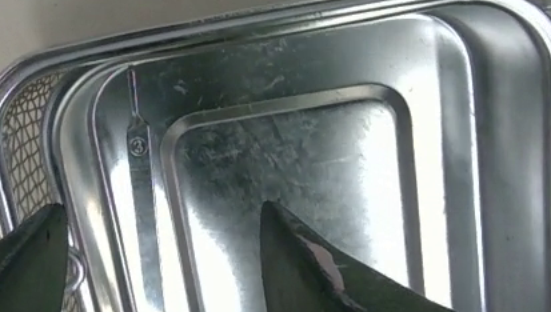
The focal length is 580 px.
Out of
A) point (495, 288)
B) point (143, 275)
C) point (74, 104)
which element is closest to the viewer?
point (74, 104)

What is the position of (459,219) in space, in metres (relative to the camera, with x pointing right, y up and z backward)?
(0.073, -0.025, -0.251)

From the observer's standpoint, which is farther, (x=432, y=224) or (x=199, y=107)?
(x=432, y=224)

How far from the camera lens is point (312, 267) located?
10.1cm

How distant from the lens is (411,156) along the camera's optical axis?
0.788ft

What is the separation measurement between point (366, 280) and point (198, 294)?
0.505ft

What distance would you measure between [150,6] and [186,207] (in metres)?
0.080

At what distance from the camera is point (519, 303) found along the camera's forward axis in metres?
0.254

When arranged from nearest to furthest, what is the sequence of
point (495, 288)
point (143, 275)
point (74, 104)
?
1. point (74, 104)
2. point (143, 275)
3. point (495, 288)

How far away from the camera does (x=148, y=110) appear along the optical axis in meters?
0.217

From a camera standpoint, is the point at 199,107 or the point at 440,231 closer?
the point at 199,107

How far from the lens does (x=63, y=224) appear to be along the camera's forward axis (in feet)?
0.417

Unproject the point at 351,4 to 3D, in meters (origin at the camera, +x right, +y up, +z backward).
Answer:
(0.021, 0.044, -0.172)

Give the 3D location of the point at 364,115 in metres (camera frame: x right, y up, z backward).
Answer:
(0.033, 0.016, -0.233)

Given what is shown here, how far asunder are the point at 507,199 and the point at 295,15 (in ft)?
0.425

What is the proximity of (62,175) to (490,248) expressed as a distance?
0.575ft

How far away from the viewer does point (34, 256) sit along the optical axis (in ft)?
0.336

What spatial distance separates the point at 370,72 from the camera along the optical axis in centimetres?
22.9

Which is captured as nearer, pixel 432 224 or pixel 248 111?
pixel 248 111

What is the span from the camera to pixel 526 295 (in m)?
0.250

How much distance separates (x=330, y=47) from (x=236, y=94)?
0.039 metres

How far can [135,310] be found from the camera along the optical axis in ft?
0.771

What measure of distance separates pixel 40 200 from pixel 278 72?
9.9 centimetres
